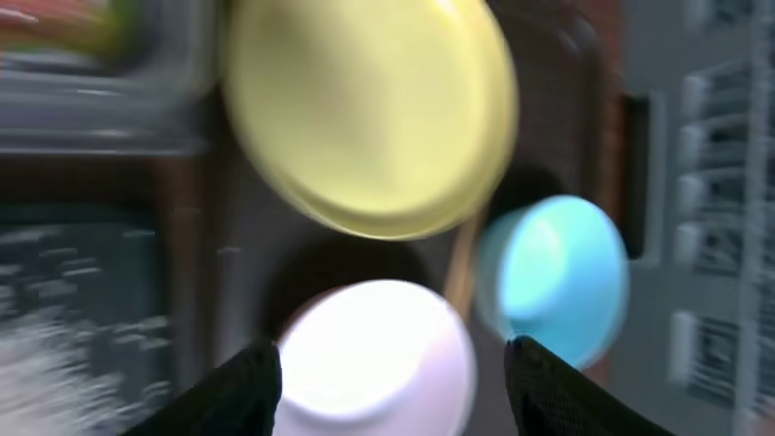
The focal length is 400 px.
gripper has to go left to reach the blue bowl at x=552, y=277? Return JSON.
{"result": false}

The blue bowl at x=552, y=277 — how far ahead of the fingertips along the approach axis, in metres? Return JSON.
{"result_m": 0.194}

